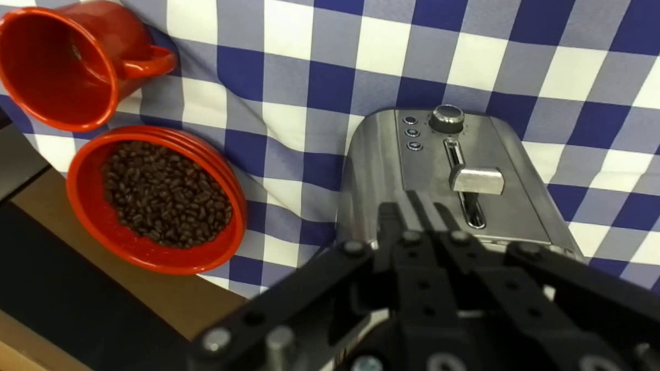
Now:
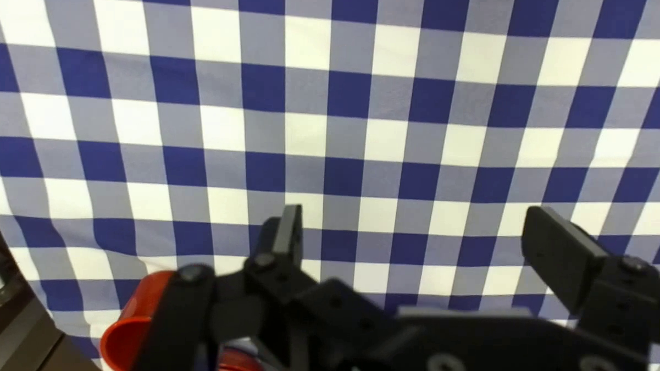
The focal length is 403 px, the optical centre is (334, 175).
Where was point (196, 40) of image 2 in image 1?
out of view
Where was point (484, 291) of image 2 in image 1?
[541, 91]
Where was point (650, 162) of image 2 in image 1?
out of view
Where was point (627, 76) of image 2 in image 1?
out of view
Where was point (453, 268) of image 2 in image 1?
[503, 44]
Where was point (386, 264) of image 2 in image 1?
[405, 26]
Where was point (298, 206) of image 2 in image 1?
moved
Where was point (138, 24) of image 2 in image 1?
out of view
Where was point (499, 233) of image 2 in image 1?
out of view
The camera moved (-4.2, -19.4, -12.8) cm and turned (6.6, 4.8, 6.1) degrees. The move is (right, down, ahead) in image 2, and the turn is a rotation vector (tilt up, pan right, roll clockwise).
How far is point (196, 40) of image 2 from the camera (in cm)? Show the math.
Same point in image 1: out of view, so can't triangulate
Estimated depth ≈ 35.8 cm
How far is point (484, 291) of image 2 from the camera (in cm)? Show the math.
Same point in image 1: (541, 91)
Lens distortion: small
Corrected for the turn = (541, 91) rotated by (-6.6, -4.8, -6.1) degrees = (490, 122)
Shift in y = 122 − 291 = -169 px
Pixels from centre = 122 − 175 = -53 px
Depth = (focal length × move down − pixels from centre × move ahead) / shift = (403 × (-19.4) − (-53) × (-12.8)) / (-169) = (-7818.2 − 678.4) / (-169) = -8496.6 / (-169) = 50.3 cm
